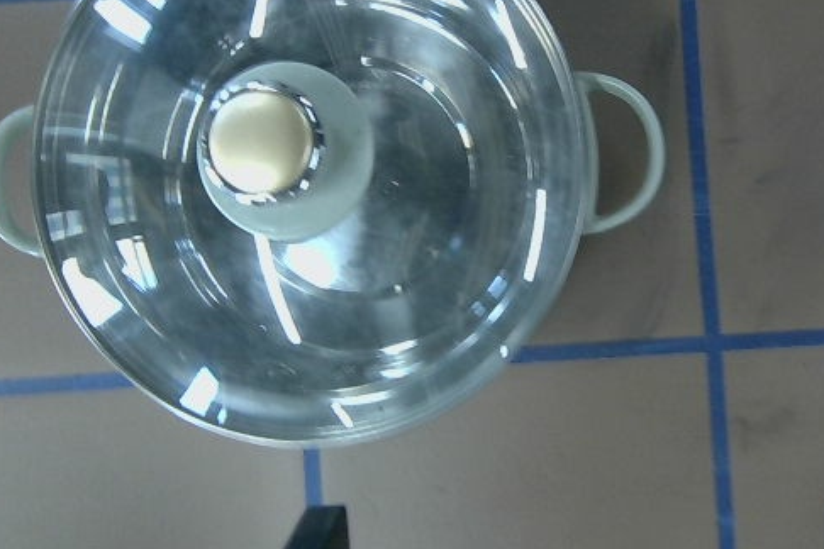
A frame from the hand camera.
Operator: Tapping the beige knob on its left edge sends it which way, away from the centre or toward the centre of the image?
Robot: toward the centre
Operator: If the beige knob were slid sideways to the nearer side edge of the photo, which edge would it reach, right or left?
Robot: left
